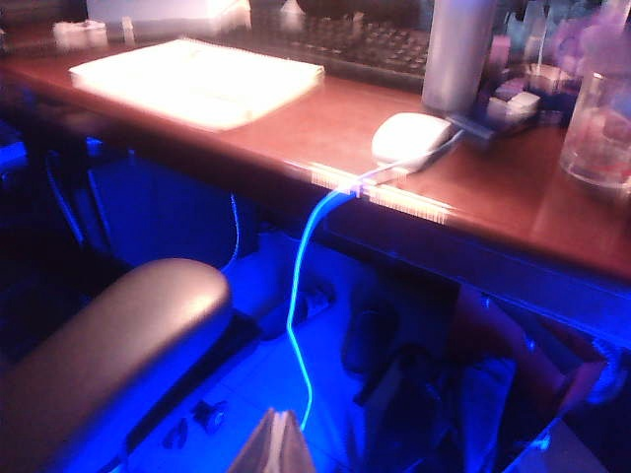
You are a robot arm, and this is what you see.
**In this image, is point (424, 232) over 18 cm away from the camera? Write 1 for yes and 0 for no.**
1

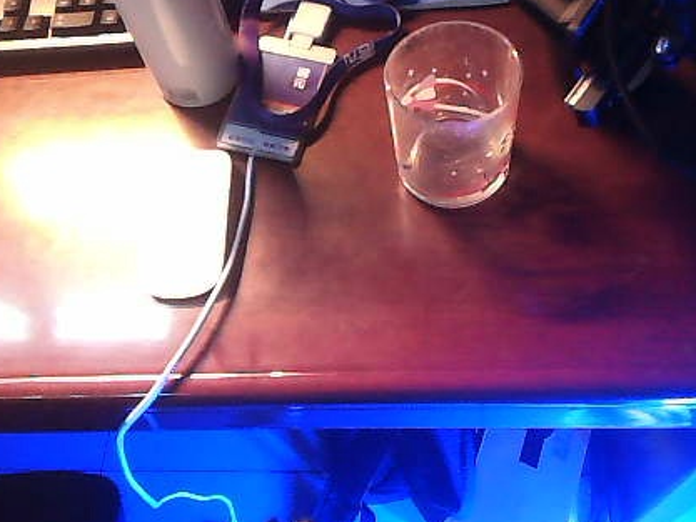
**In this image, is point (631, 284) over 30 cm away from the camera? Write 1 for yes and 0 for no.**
1

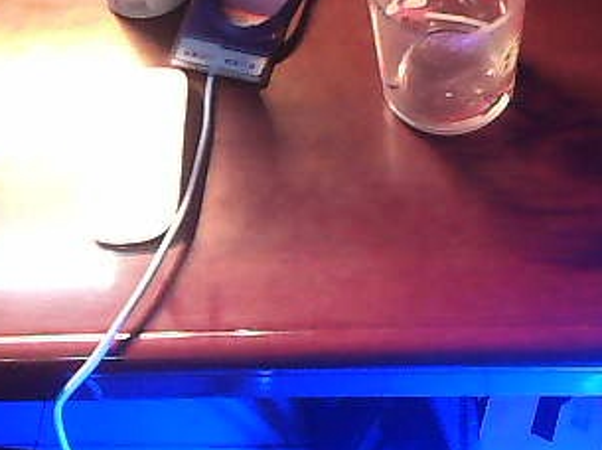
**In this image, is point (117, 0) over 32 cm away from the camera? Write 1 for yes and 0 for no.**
1

